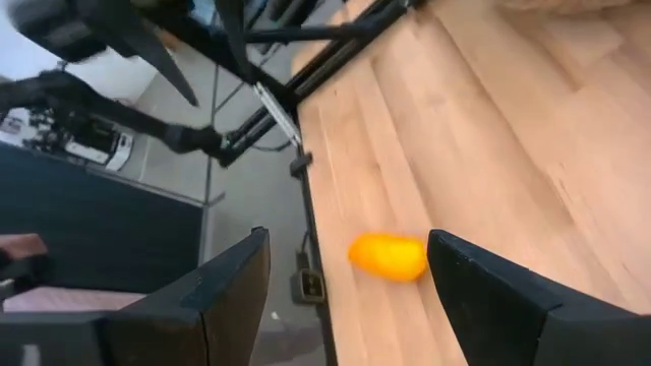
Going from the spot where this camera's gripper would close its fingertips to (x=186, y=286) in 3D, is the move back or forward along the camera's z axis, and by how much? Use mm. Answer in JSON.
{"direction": "back", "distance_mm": 43}

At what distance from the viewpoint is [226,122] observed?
121.52 inches

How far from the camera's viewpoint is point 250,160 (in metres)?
2.627

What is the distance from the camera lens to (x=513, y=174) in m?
0.387

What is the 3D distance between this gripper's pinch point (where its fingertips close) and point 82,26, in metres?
0.239

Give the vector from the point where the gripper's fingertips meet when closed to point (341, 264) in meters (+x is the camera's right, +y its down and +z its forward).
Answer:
(0.018, 0.106, 0.408)

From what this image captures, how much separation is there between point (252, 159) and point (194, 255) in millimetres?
845

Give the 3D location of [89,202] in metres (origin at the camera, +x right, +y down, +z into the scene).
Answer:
(-1.460, 0.107, 2.038)

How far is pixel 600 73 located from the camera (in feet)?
1.180

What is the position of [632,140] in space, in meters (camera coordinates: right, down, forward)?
(0.305, -0.044, 0.322)

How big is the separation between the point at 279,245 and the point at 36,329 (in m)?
2.012

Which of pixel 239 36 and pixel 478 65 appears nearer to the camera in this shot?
pixel 239 36

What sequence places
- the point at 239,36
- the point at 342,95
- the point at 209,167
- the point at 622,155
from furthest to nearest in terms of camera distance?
the point at 209,167 > the point at 342,95 > the point at 622,155 > the point at 239,36

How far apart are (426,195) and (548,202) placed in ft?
0.473

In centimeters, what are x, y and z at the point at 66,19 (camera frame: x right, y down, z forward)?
(-16.7, -10.8, 21.2)

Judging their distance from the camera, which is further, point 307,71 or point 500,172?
point 307,71

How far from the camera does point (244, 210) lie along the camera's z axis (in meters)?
2.403

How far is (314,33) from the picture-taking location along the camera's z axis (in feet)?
2.049

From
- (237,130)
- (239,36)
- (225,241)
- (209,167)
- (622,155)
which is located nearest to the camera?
(239,36)

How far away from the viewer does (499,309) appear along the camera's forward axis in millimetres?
71

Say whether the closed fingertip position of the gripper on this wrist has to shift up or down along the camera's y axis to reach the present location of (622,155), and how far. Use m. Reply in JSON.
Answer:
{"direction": "up", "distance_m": 0.049}

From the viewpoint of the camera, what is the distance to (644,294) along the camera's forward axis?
281 mm

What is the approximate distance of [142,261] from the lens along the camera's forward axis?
2.106m

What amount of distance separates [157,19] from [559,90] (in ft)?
1.999

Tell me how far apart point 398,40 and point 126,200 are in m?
2.227

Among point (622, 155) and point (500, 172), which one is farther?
point (500, 172)

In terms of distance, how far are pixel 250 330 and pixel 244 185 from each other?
252.2 centimetres
